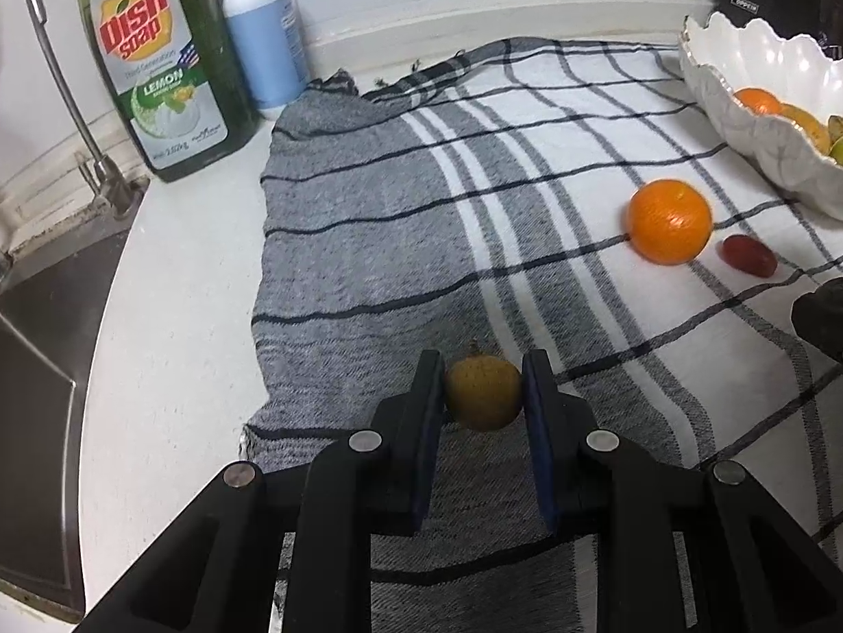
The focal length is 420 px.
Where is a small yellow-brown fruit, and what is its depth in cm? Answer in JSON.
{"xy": [482, 391], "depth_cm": 10.8}
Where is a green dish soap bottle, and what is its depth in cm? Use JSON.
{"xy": [159, 51], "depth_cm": 21.8}
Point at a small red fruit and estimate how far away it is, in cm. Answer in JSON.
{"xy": [750, 255], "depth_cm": 19.2}
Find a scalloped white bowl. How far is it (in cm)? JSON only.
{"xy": [783, 147], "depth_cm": 19.4}
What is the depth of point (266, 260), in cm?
21.6
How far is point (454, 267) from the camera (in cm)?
21.5
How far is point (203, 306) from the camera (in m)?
0.208
